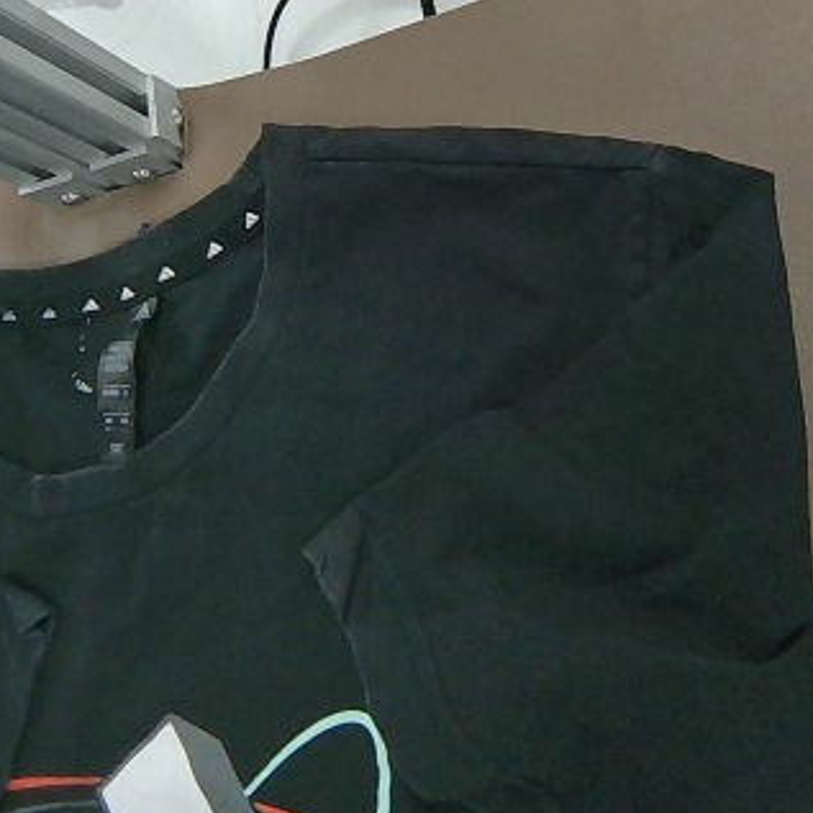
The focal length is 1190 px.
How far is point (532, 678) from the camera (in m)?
0.340
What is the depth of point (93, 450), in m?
0.440
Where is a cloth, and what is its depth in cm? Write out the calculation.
Position in the image: (421, 432)
Endpoints: (293, 129), (293, 734)
Apparent size = 734 - 129 = 605 px
Physical size ≈ 20.6 cm
Distance = focal length × physical size / apparent size = 1190 × 20.6 / 605 = 40.5 cm
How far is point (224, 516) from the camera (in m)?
0.414
